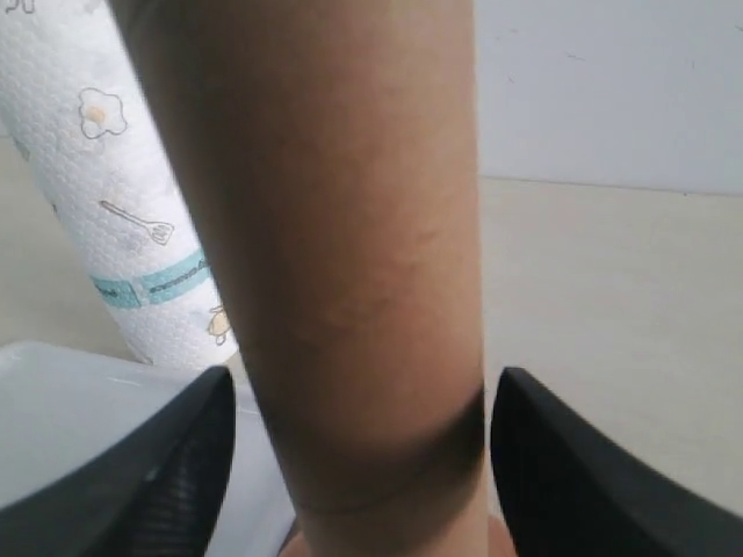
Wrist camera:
Is the paper towel roll located at the right of the gripper, in this picture? no
Give me the depth of the paper towel roll. Answer in a sentence. The distance between the lens and the paper towel roll is 26.8 centimetres.
Up or down in my own frame, to aim at the paper towel roll? Answer in a sentence. Going by the hand-eye camera, the hand must shift toward the paper towel roll up.
